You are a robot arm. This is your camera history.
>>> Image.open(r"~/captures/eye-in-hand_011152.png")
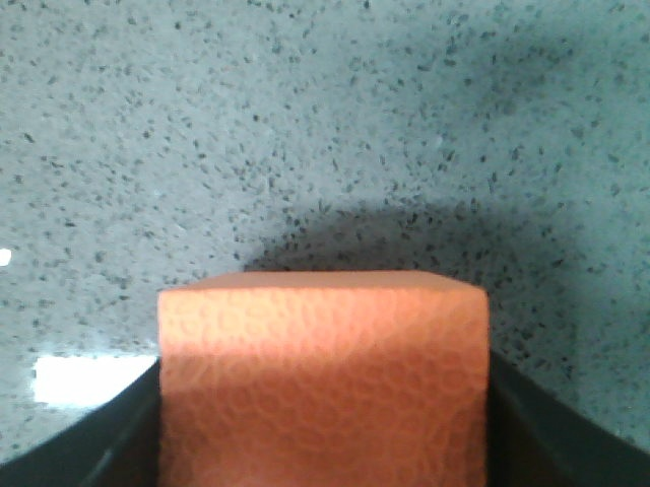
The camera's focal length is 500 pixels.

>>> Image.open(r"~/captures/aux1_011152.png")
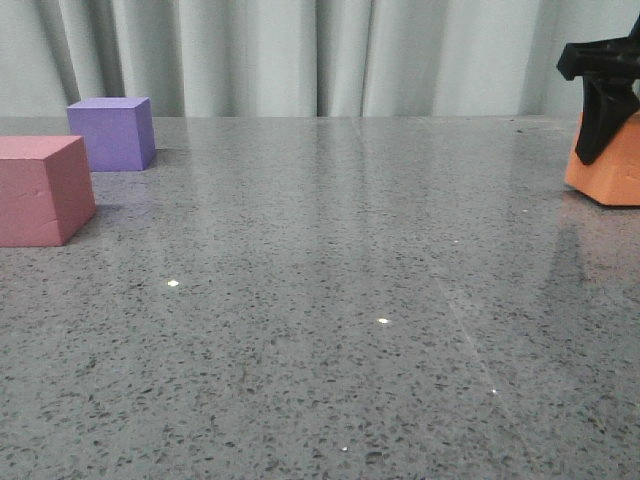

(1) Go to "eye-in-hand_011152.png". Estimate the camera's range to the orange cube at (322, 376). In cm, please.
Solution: ~9.1 cm
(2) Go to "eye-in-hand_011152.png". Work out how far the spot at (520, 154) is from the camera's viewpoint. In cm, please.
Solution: ~15.5 cm
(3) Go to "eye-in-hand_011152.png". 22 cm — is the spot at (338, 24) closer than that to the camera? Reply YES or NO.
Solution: YES
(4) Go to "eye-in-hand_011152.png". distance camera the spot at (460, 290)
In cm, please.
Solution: ~9.2 cm
